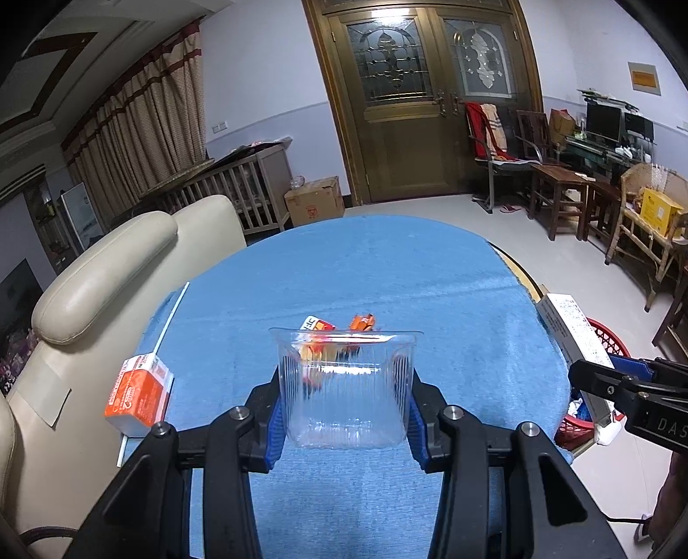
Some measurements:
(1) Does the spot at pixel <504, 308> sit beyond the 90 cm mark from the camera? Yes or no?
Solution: no
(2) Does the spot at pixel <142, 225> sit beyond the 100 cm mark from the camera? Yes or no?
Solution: no
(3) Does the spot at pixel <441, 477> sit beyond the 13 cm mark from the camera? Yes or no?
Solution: yes
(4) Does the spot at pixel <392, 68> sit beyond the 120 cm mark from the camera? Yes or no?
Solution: yes
